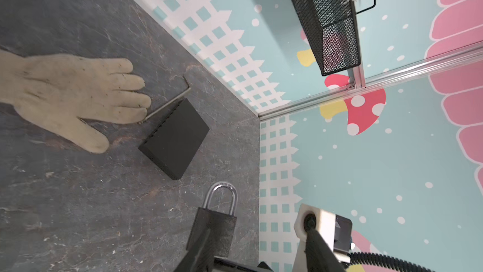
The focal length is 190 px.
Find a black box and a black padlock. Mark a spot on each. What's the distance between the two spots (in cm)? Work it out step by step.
Black box: pixel (170, 146), depth ≈ 40.2 cm
Black padlock: pixel (211, 219), depth ≈ 13.7 cm
Offset in the image plane ≈ 15.9 cm
Depth offset = 40.2 − 13.7 = 26.5 cm
Total distance = √(offset in the image plane² + depth offset²) = √(15.9² + 26.5²) = 30.9 cm
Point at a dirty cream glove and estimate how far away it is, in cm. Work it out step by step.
Pixel: (59, 89)
Opposite edges: (63, 137), (71, 54)
Span in pixels = √((71 − 63)² + (137 − 54)²) = 83 px
Real span ≈ 12.2 cm
Depth = focal length × real span / span in pixels = 190 × 12.2 / 83 = 27.9 cm
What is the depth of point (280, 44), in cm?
58.1
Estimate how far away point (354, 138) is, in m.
0.67
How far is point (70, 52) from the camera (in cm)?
30.4
